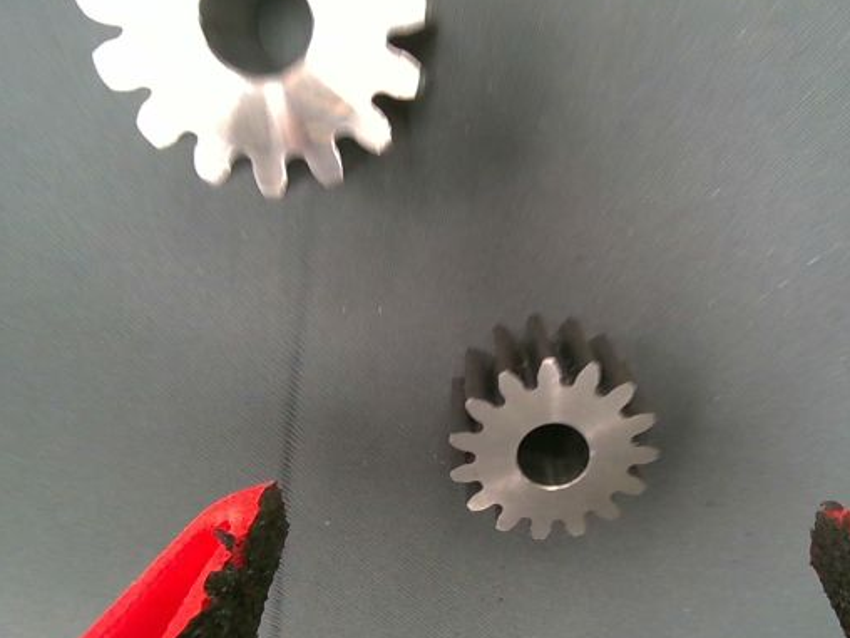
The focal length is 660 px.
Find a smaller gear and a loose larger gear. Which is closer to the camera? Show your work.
Smaller gear: at (506, 469), depth ≈ 13.5 cm
Loose larger gear: at (275, 102), depth ≈ 9.9 cm
Depths: 9.9 < 13.5
Closer: loose larger gear
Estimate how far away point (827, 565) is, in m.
0.09
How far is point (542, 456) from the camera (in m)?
0.14
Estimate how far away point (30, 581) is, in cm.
17.6
